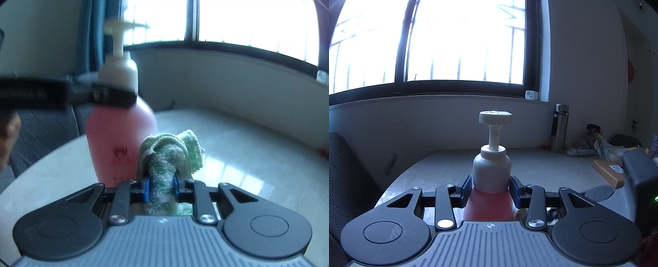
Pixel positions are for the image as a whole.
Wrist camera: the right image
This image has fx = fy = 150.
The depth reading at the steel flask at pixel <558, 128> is 91.5 centimeters.
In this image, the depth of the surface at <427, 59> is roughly 87.7 centimeters.
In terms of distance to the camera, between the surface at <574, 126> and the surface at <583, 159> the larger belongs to the surface at <574, 126>.
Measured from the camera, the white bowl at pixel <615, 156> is 69.0 centimeters away.
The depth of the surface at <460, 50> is 91.3 centimeters.
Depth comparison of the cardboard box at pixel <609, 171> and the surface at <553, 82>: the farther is the surface at <553, 82>.
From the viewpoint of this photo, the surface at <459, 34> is 87.0 centimeters away.
